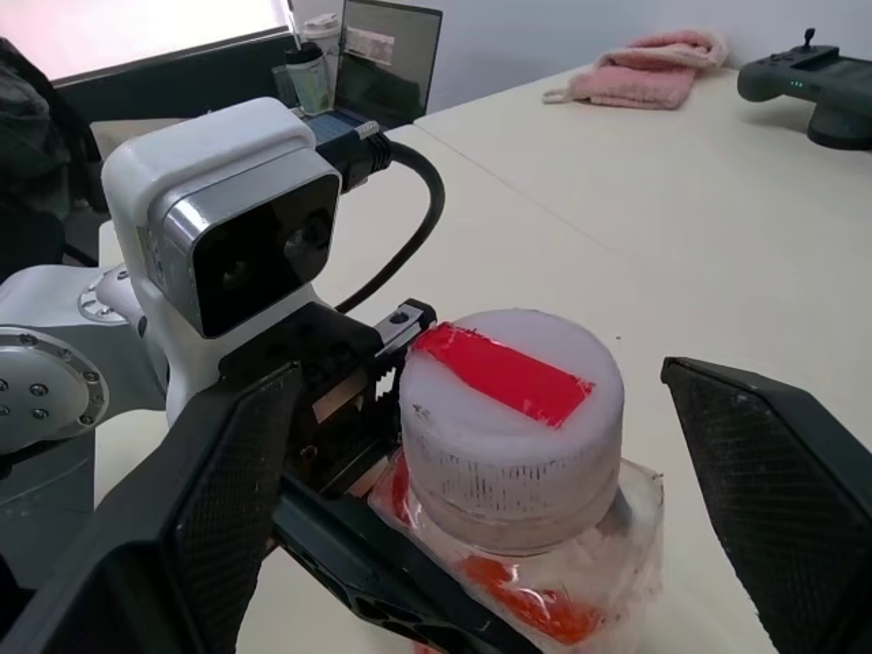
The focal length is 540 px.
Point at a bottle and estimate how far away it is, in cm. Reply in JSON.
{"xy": [510, 484], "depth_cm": 8.4}
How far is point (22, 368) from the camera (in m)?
0.199
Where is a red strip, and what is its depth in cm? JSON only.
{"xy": [547, 394], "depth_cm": 8.9}
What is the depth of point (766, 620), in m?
0.073
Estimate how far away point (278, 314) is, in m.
0.153
